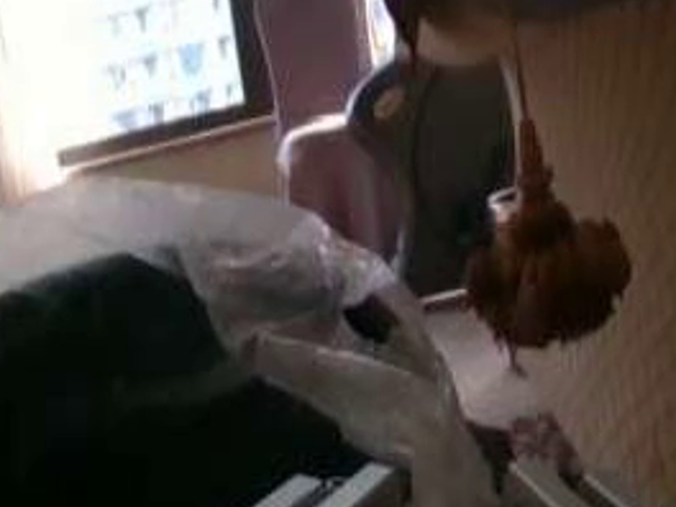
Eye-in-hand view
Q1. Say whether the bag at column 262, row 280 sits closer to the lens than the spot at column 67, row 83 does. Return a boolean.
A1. True

